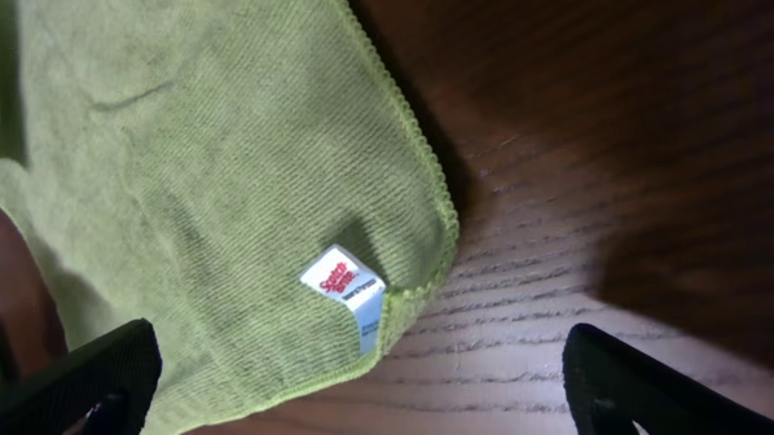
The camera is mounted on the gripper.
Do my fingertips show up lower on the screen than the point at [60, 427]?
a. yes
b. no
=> b. no
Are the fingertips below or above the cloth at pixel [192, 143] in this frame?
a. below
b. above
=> a. below
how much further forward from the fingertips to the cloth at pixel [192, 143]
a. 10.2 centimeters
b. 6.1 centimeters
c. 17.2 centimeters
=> a. 10.2 centimeters
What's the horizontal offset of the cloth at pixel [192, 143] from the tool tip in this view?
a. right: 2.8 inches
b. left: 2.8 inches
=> b. left: 2.8 inches
